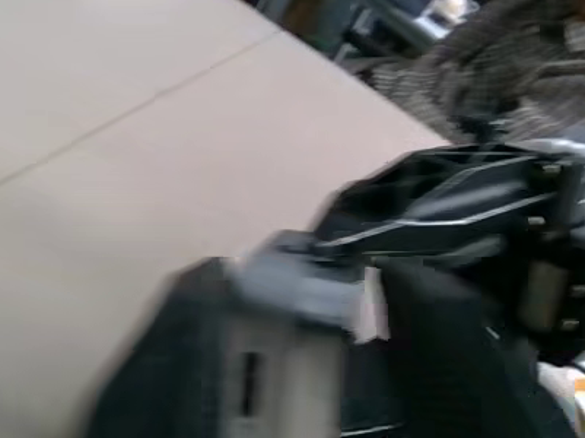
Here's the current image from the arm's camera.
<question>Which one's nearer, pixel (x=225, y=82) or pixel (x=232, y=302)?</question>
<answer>Pixel (x=232, y=302)</answer>
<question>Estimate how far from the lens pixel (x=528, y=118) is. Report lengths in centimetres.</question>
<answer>Roughly 87.5 cm</answer>
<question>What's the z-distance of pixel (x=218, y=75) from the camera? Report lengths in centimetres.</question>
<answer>Roughly 52.9 cm</answer>
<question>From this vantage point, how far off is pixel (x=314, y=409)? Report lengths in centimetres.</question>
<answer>Roughly 9.8 cm</answer>
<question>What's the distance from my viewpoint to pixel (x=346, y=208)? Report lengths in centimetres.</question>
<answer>Roughly 11.7 cm</answer>
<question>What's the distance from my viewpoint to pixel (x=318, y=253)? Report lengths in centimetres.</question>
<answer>Roughly 10.2 cm</answer>
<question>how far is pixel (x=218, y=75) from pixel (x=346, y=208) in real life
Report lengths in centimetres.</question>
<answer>Roughly 43.8 cm</answer>
